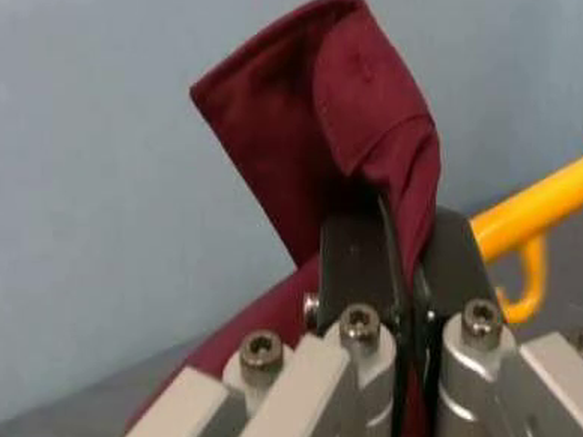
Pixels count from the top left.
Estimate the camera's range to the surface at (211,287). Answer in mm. Estimated at 604 mm.
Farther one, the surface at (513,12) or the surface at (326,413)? The surface at (513,12) is more distant.
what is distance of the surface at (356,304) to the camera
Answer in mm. About 96 mm.
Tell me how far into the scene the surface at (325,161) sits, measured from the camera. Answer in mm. 129 mm, roughly.
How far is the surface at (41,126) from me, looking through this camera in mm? That's 487 mm.
